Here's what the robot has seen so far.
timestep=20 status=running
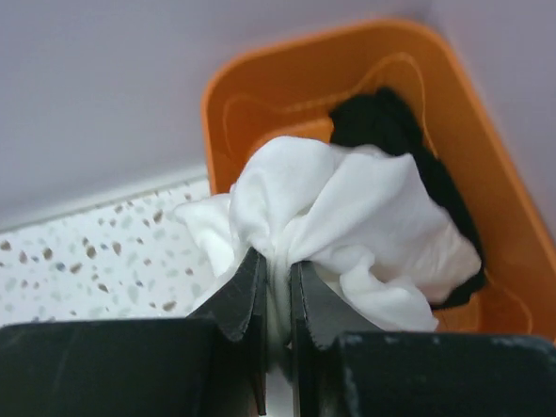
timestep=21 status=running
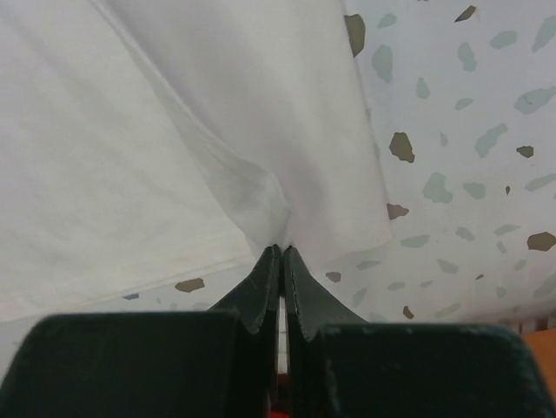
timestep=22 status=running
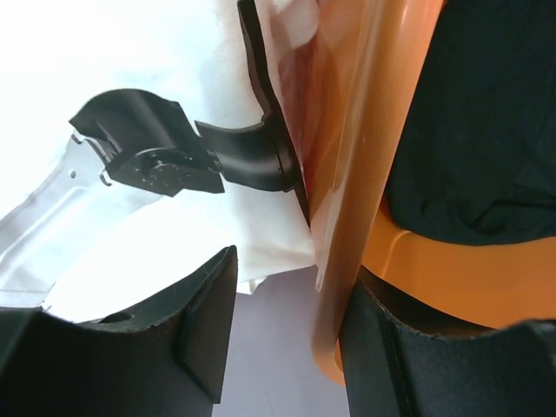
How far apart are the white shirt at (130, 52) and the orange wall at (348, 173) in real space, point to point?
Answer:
83 mm
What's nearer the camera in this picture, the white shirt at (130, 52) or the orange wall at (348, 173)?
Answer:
the orange wall
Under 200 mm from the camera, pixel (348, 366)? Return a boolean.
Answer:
true
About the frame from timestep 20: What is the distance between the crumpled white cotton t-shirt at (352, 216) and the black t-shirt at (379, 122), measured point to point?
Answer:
383 mm
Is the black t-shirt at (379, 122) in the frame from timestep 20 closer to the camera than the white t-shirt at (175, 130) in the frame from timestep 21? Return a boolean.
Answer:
false
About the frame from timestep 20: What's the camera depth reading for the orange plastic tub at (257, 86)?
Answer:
451 mm
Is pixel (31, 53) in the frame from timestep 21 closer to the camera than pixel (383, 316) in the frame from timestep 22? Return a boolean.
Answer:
false
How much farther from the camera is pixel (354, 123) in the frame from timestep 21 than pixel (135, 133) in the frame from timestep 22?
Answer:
29 mm
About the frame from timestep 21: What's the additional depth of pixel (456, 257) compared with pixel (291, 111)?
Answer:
47 mm
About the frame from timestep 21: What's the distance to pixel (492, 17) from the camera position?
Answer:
152 mm
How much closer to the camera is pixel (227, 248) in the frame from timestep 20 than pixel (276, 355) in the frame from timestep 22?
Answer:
94 mm
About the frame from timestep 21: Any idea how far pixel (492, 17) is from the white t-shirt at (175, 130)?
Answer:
159 mm
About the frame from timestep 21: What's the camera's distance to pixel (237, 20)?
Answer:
153 mm
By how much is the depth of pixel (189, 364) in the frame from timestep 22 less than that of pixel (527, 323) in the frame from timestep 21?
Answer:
172 mm
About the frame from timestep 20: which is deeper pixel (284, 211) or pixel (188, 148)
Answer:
pixel (188, 148)
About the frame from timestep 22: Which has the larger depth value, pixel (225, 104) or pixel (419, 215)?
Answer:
pixel (419, 215)
